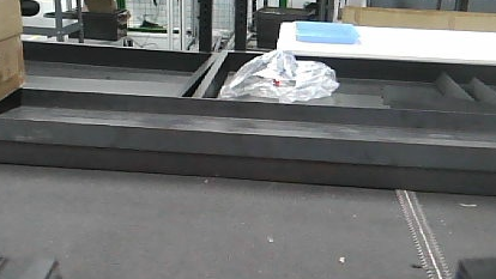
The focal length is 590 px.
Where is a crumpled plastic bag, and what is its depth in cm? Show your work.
Position in the image: (284, 79)
Opposite edges: (233, 76), (336, 76)
Size in pixels = 336 - 233 = 103 px
True size ≈ 29.6 cm
Distance from the camera = focal length × true size / size in pixels = 590 × 29.6 / 103 = 169.6 cm
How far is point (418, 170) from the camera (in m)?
0.89
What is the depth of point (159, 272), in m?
0.68
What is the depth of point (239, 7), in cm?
194.5
